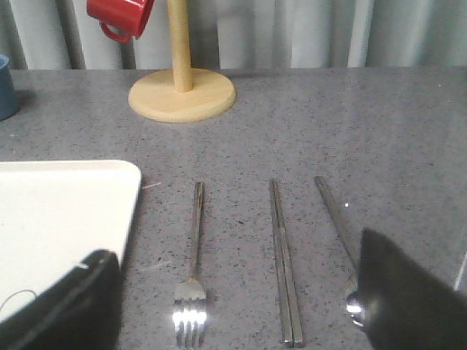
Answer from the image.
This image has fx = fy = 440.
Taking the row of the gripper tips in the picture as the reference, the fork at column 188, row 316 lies below it.
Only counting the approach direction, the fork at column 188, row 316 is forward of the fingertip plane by 17.0 cm.
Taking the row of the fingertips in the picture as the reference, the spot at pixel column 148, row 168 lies above it.
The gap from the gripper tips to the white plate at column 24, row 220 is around 36.0 cm.
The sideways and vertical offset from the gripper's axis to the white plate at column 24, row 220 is 19.9 cm left and 13.1 cm down.
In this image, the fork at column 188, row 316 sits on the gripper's left.
